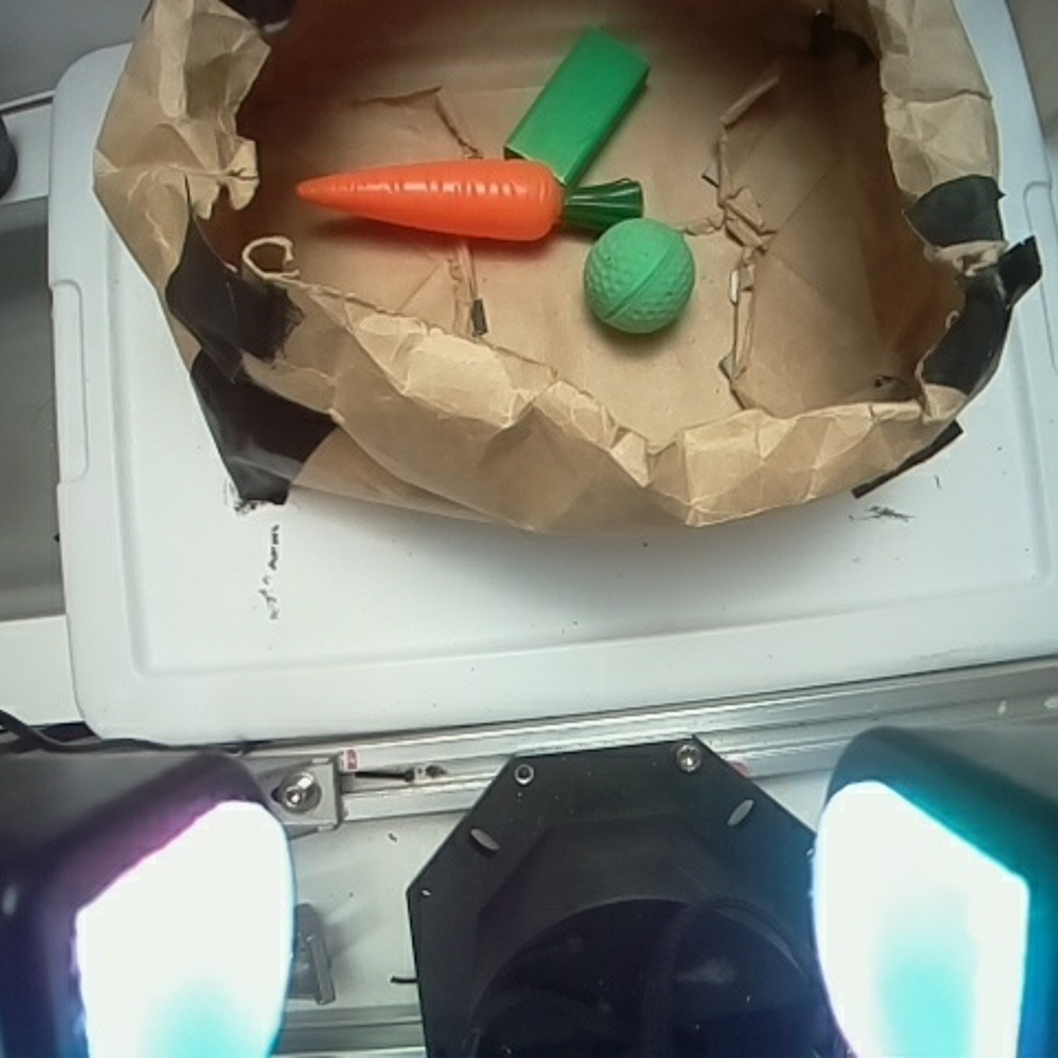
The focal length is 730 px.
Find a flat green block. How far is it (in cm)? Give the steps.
Location: (583, 98)
Opposite edges: (544, 83), (614, 130)
Apparent size = sqrt((614 - 544)**2 + (130 - 83)**2) = 84 px
True size ~ 3.3 cm
Depth = focal length * true size / apparent size = 730 * 3.3 / 84 = 28.7 cm
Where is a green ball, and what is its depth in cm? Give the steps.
Location: (642, 276)
Opposite edges: (640, 219), (640, 336)
Apparent size = 336 - 219 = 117 px
True size ~ 4.2 cm
Depth = focal length * true size / apparent size = 730 * 4.2 / 117 = 26.2 cm
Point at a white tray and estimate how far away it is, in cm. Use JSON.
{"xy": [519, 638], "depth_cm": 27.7}
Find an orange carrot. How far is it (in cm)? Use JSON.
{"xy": [439, 199], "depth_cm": 26.4}
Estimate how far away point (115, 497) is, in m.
0.283
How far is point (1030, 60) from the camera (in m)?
0.270
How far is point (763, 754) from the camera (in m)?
0.272
